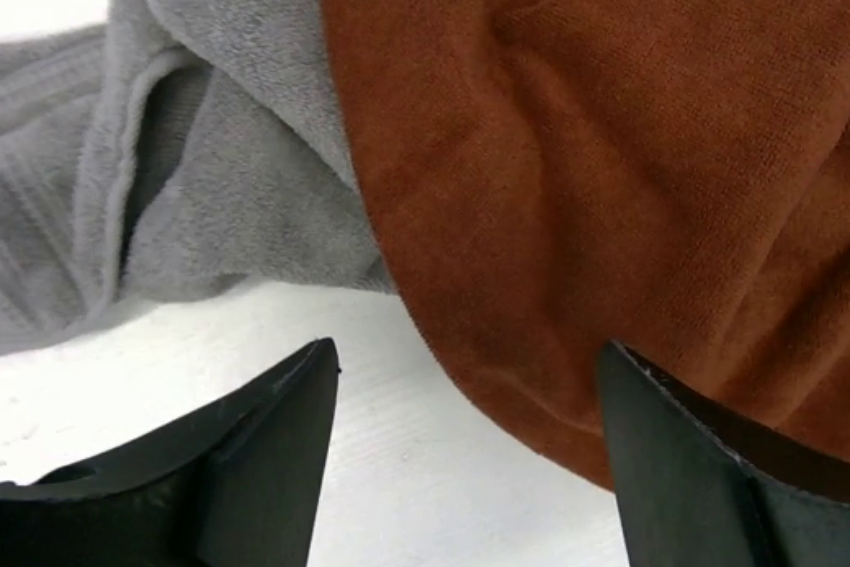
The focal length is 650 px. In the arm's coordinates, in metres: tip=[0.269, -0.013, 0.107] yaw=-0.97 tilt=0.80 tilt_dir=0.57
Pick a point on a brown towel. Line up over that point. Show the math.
Brown towel: pixel (664, 115)
Where the gripper would land: (464, 334)
Gap right in the picture: about 0.051 m
Gap up in the picture: about 0.058 m
Picture right, in the arm's axes = (cos(yaw), sin(yaw)) = (cos(-0.97), sin(-0.97)) = (0.565, -0.825)
Picture up, in the arm's axes = (-sin(yaw), cos(yaw)) = (0.825, 0.565)
Move = gap right * picture right + gap up * picture up = 0.051 * (0.565, -0.825) + 0.058 * (0.825, 0.565) = (0.077, -0.009) m
Target = tip + move = (0.269, -0.013) + (0.077, -0.009) = (0.346, -0.022) m
Length of the move = sqrt(0.077^2 + (-0.009)^2) = 0.078 m
Already lined up (within 0.02 m)? 0.078 >= 0.02, so no
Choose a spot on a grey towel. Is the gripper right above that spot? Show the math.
Grey towel: pixel (156, 154)
Where the gripper would land: (464, 334)
Gap right in the picture: about -0.095 m
Gap up in the picture: about 0.053 m
Picture right, in the arm's axes = (cos(yaw), sin(yaw)) = (cos(-0.97), sin(-0.97)) = (0.565, -0.825)
Picture up, in the arm's axes = (-sin(yaw), cos(yaw)) = (0.825, 0.565)
Move = gap right * picture right + gap up * picture up = -0.095 * (0.565, -0.825) + 0.053 * (0.825, 0.565) = (-0.010, 0.108) m
Target = tip + move = (0.269, -0.013) + (-0.010, 0.108) = (0.259, 0.095) m
Length of the move = sqrt((-0.010)^2 + 0.108^2) = 0.108 m
Lined up (within 0.02 m)? 0.108 >= 0.02, so no
